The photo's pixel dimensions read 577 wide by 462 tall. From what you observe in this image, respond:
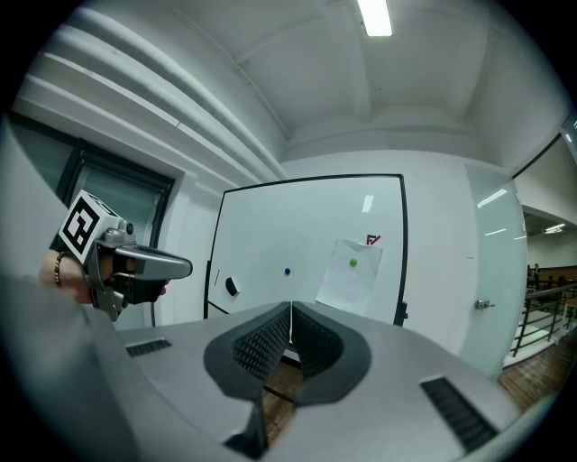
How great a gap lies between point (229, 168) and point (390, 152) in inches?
69.90

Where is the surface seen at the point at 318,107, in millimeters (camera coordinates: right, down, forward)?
(430, -1836, 1580)

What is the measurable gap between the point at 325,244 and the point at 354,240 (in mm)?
133

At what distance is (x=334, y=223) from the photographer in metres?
0.625

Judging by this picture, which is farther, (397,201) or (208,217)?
(208,217)

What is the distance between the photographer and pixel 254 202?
870 mm

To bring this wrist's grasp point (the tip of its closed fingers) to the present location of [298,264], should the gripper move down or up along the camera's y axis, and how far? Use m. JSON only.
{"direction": "down", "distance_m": 0.110}

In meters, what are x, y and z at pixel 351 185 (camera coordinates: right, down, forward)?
(0.306, -0.230, 0.624)

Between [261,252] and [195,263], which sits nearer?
[261,252]

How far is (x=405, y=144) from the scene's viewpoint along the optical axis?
1.210 metres

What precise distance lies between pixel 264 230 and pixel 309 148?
1647 millimetres

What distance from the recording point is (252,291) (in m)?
0.738

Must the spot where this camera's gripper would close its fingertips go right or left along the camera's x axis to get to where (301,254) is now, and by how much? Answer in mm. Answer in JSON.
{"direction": "right", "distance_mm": 66}

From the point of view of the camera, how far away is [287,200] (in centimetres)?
76.3

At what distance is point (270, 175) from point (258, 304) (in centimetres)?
111.9

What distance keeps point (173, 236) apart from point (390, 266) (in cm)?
134.6

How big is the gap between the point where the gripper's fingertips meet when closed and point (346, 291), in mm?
541

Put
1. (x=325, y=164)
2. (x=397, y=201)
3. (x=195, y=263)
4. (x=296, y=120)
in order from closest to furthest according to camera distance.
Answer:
(x=397, y=201), (x=195, y=263), (x=325, y=164), (x=296, y=120)

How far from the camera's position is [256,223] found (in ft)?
2.709

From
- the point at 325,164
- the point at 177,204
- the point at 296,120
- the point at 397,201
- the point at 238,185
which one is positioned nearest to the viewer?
the point at 397,201

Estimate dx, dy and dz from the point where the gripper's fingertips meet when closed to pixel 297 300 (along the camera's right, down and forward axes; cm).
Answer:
(4.7, 27.9, 51.2)

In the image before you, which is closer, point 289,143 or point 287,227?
point 287,227

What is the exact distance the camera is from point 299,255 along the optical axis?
66.5 cm

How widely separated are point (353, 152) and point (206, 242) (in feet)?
6.191

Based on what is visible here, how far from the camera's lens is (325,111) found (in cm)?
162.5

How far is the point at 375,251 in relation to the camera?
524 millimetres

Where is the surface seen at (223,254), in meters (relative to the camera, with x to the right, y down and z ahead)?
(-0.474, 0.159, 0.907)
